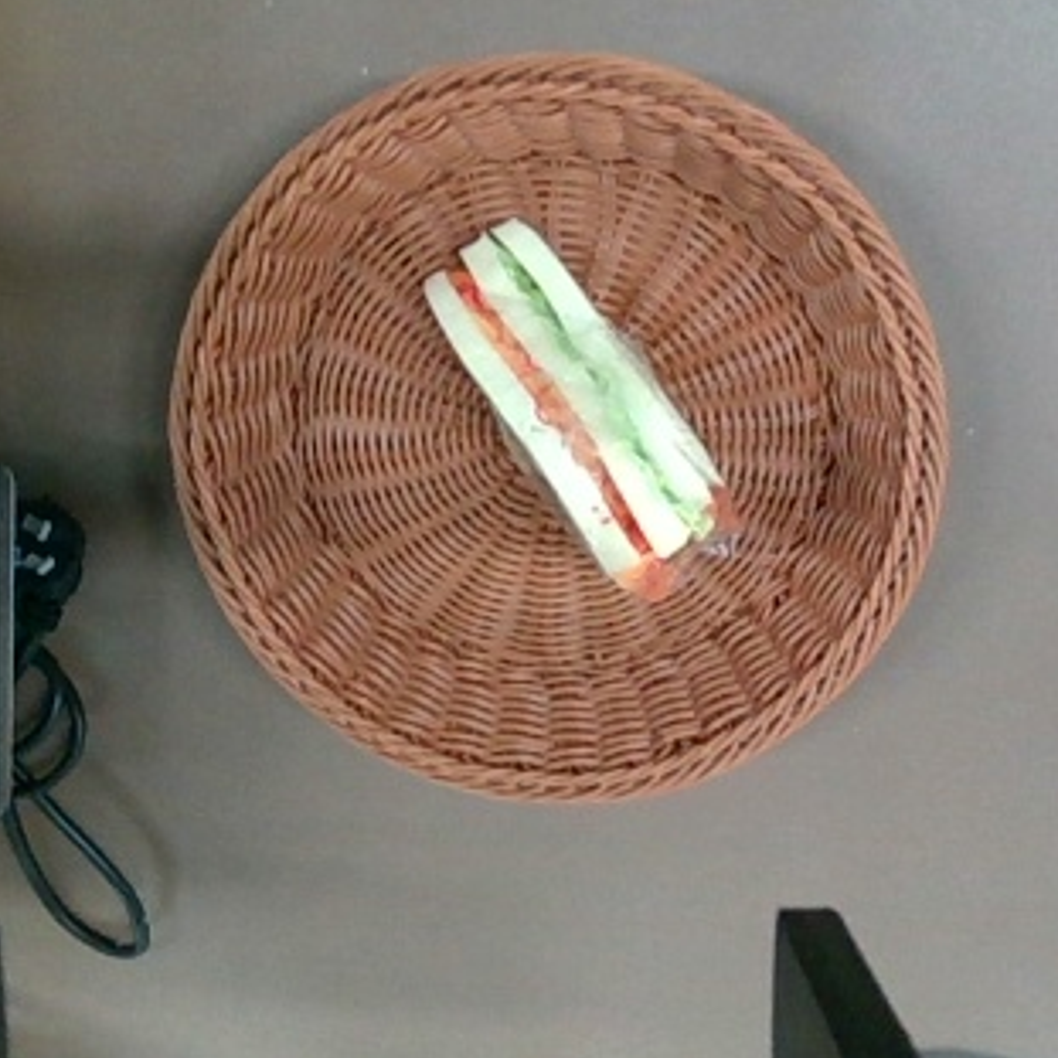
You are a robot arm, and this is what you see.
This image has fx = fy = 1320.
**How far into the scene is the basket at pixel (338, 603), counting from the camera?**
approx. 0.554 m

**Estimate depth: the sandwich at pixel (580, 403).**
approx. 0.450 m

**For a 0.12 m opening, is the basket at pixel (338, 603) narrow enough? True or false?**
false

